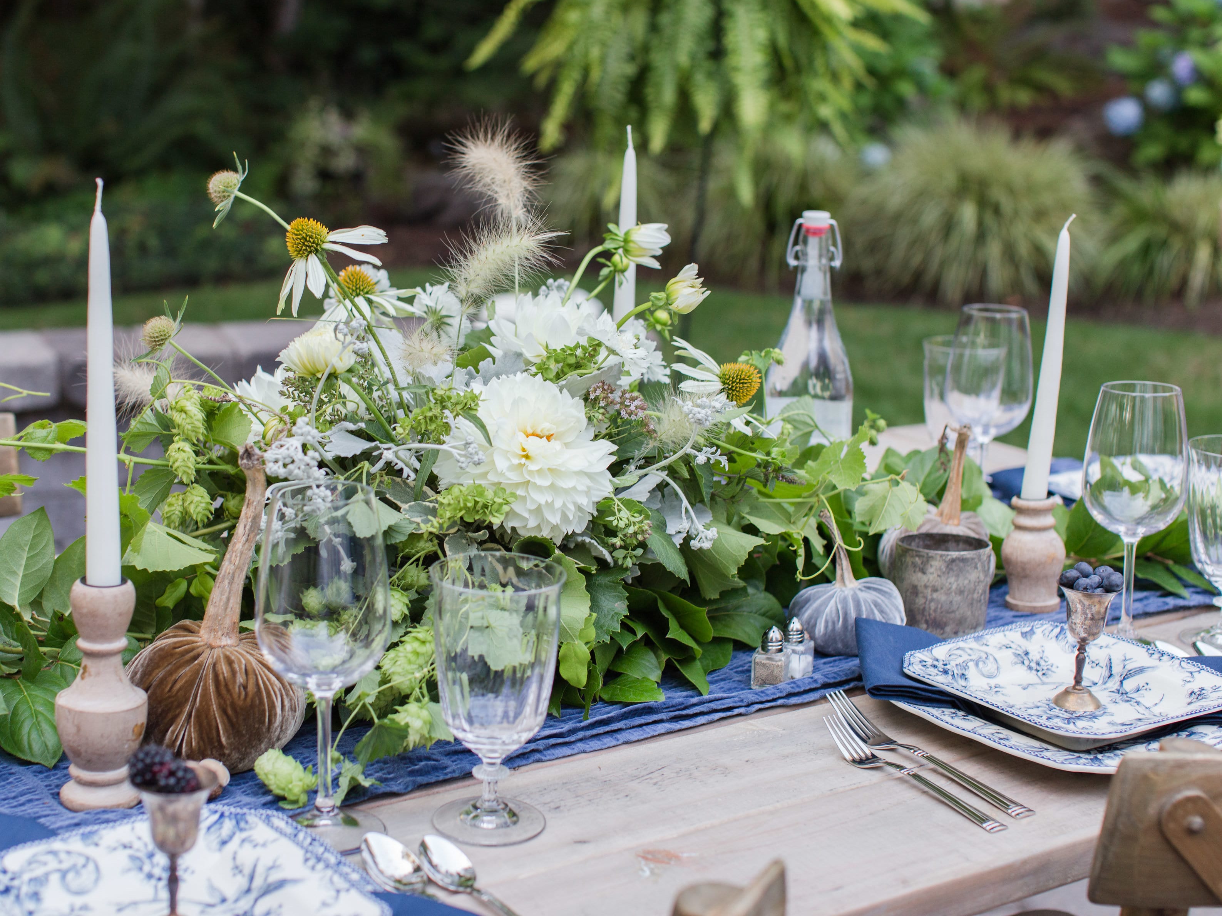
1. Looking at this photo, what's the depth of the silver fork at (944, 767) in m?
1.193
2. Looking at this photo, what's the depth of the wine glass at (324, 613) in m?
1.089
3. Looking at this photo, what's the depth of the white taper candle at (102, 413) in m?
1.085
4. Looking at this photo, what's the depth of the wooden candlestick holder at (101, 704) in m?
1.102
5. Looking at this photo, what's the depth of the brown velvet pumpkin at (220, 664) in m?
1.162
6. Estimate the wine glass at (324, 613)'s real width, not how big it looks in the image. [m]
0.078
